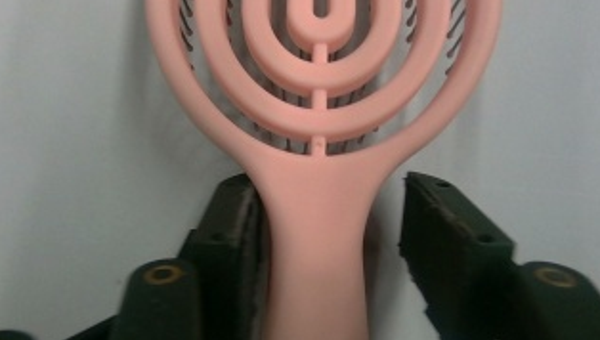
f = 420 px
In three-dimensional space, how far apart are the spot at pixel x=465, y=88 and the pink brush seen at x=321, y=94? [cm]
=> Around 2.7 centimeters.
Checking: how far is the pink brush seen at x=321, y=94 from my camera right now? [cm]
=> 8.0 centimeters, roughly.
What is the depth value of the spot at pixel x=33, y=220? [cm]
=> Estimated at 10.6 centimeters.
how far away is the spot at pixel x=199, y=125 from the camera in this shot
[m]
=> Looks like 0.080 meters.
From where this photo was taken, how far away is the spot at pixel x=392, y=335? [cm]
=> Maybe 10.7 centimeters.
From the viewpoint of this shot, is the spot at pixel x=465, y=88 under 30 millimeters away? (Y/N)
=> N
